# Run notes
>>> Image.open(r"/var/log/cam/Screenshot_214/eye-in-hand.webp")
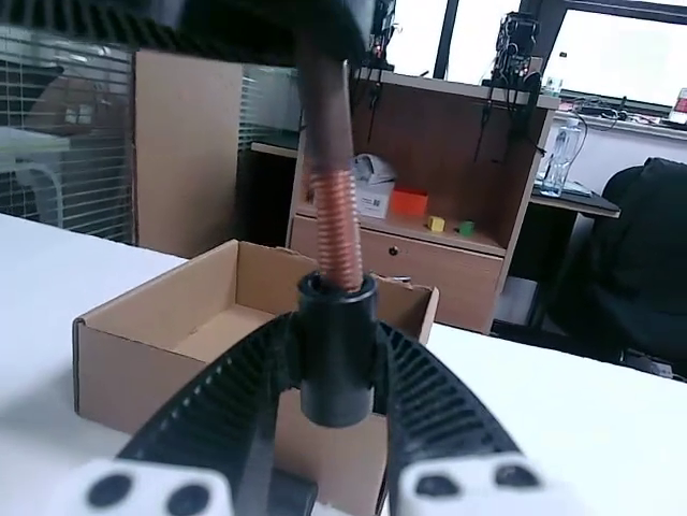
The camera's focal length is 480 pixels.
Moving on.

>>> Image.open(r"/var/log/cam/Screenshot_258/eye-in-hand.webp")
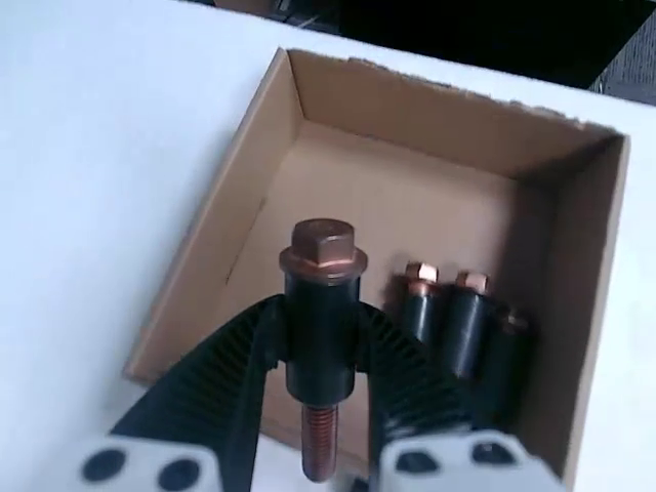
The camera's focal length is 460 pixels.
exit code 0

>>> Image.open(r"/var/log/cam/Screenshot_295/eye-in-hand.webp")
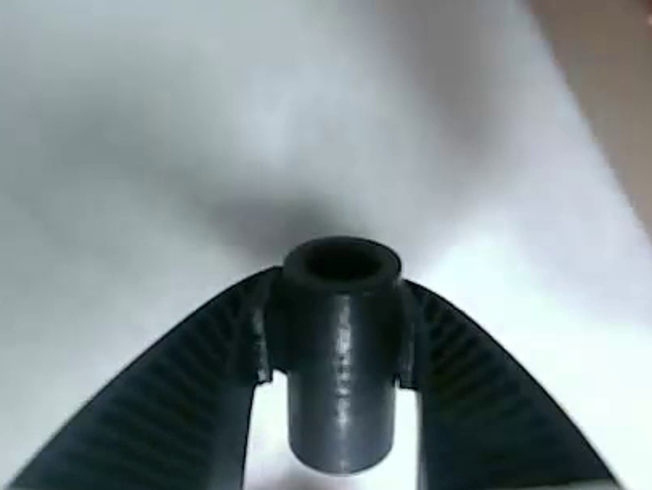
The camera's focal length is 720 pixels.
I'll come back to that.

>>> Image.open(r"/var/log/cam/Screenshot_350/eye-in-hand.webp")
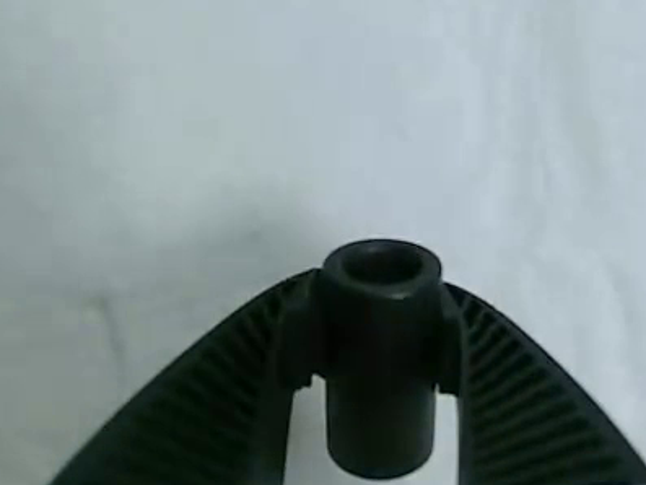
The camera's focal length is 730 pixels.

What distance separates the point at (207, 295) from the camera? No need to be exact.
It's about 164 mm away.
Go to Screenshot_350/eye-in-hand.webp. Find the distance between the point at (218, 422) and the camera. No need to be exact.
Maybe 99 mm.
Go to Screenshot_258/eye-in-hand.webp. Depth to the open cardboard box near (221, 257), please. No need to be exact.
Maybe 223 mm.
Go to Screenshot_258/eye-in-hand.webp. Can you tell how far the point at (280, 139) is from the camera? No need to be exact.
The depth is 247 mm.
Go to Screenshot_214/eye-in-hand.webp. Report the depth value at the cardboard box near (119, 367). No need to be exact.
It's 249 mm away.
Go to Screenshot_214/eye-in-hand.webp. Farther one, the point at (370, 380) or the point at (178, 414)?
The point at (370, 380) is further.
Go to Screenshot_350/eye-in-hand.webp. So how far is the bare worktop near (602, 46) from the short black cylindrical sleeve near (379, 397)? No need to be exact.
They're about 95 mm apart.
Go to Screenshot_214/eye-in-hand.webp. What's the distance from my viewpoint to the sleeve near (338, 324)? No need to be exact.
The camera is 122 mm from the sleeve near (338, 324).
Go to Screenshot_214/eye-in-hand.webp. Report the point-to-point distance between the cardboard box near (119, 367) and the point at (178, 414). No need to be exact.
Looks like 179 mm.
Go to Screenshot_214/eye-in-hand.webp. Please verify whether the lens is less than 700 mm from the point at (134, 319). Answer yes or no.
yes
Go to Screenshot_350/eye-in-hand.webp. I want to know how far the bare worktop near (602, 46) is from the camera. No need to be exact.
The camera is 158 mm from the bare worktop near (602, 46).
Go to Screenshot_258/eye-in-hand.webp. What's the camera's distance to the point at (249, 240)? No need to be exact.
That's 241 mm.
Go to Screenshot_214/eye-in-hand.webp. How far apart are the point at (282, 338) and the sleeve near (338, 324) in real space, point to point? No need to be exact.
Roughly 15 mm.
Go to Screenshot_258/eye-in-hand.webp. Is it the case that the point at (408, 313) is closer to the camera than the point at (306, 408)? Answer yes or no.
no
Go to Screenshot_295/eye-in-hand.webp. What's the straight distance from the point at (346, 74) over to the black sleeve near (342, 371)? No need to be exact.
Estimated: 49 mm.
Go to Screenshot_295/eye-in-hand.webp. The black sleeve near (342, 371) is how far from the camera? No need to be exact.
It's about 114 mm away.
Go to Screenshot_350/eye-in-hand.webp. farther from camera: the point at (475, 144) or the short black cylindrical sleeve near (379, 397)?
The point at (475, 144) is the farther one.
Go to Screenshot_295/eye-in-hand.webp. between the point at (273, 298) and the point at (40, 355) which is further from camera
The farther one is the point at (40, 355).
